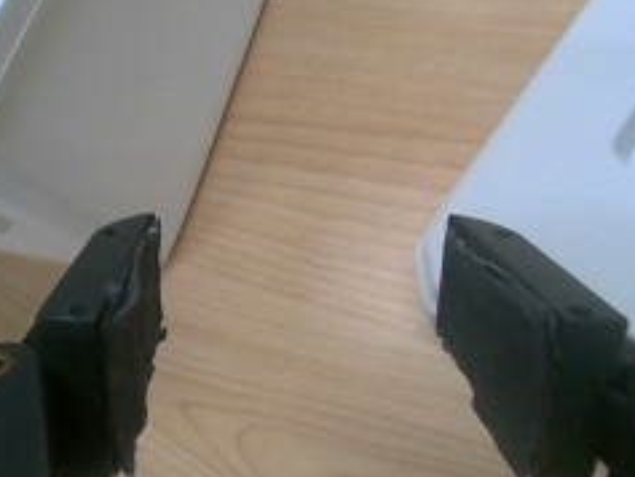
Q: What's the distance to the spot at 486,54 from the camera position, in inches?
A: 10 inches
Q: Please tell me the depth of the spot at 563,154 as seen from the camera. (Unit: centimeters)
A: 18 centimeters
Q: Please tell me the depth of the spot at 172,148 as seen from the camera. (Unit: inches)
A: 10 inches
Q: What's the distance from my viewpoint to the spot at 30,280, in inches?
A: 12 inches
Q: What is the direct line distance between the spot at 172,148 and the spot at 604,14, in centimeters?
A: 17 centimeters
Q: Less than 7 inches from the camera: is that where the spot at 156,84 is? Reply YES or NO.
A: NO
